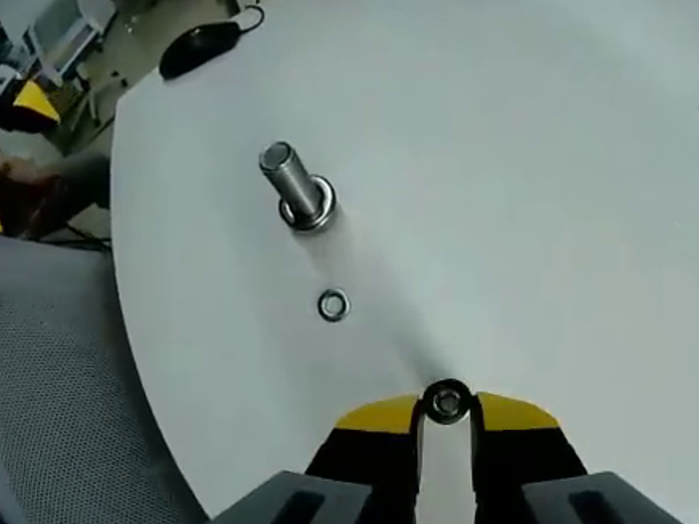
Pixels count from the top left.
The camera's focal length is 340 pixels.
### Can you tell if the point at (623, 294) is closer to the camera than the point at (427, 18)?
Yes.

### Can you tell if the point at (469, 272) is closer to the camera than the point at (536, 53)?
Yes.

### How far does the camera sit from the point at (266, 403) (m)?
0.189

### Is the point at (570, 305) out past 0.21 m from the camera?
No.

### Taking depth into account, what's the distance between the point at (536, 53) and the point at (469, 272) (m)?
0.225

